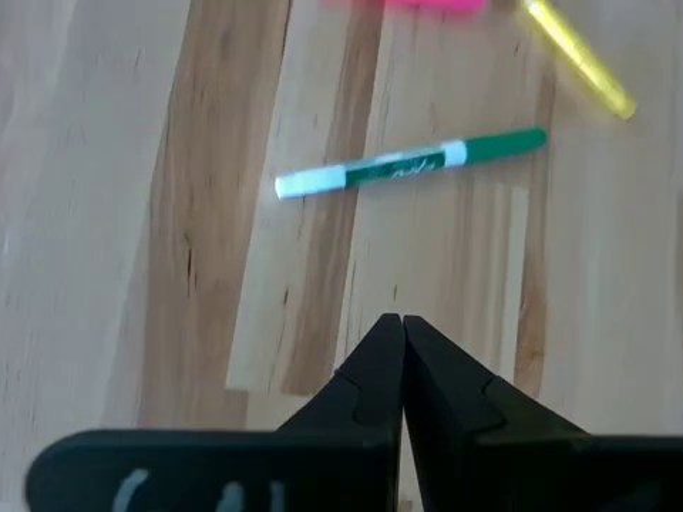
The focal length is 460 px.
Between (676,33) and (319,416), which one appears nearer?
(319,416)

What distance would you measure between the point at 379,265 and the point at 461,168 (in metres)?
0.064

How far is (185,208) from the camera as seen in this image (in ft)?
0.645

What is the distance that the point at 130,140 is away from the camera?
19.6cm

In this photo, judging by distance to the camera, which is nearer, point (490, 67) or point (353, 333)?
point (353, 333)

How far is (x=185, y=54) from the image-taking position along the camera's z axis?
205 millimetres

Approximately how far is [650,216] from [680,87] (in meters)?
0.084

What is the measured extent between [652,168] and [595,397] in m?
0.131

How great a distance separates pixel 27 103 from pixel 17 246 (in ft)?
0.191

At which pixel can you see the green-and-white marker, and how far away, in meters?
(409, 162), 0.210 meters

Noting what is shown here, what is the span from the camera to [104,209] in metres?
0.191

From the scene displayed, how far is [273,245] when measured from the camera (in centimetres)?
20.2

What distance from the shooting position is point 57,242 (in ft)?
0.609

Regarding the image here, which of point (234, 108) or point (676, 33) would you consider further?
point (676, 33)

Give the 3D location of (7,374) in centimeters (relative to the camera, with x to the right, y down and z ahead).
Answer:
(-12.4, 4.4, 17.7)

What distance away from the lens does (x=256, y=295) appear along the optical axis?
197 mm

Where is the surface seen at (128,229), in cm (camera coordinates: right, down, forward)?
(-8.6, -1.1, 19.1)

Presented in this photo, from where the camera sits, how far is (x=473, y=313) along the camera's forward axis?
8.46 inches
